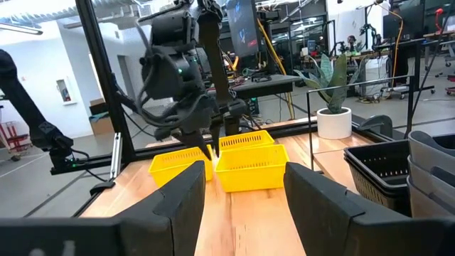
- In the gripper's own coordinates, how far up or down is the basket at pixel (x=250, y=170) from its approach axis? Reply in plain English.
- It's 18.1 centimeters down in the gripper's frame.
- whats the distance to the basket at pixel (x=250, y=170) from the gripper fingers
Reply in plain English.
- Distance from the fingertips to the basket at pixel (x=250, y=170): 35.5 centimeters.
